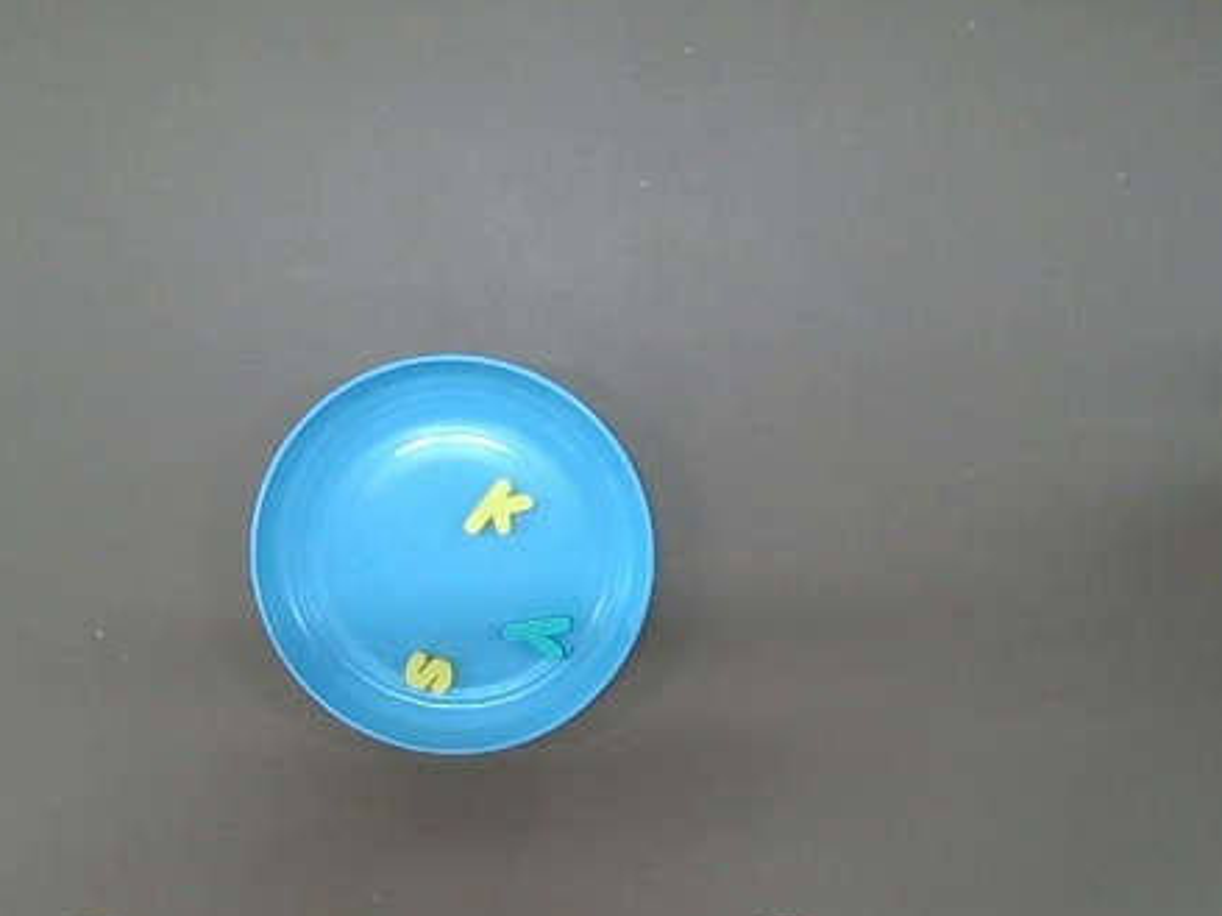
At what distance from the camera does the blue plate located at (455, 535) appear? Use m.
0.545 m.
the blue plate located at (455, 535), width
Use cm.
19.6 cm.
